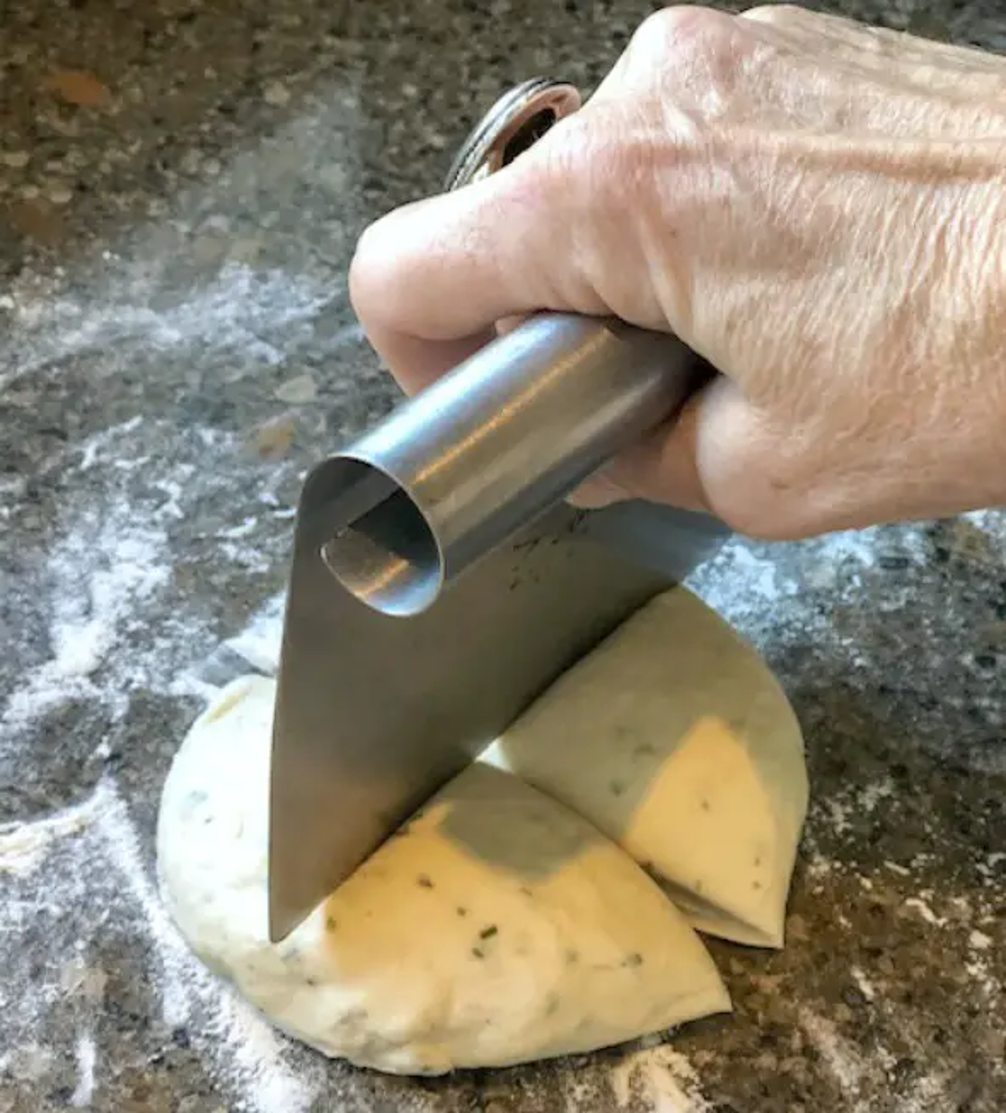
What is the maximum extent of the cut dough piece near (430, 919)? Roughly is fine. Say it as you would aloud.
Answer: one hundred twenty millimetres
From the camera, how far is the cut dough piece near (430, 919)? Roughly is fine. Say it as you would aloud.
Answer: four hundred forty-three millimetres
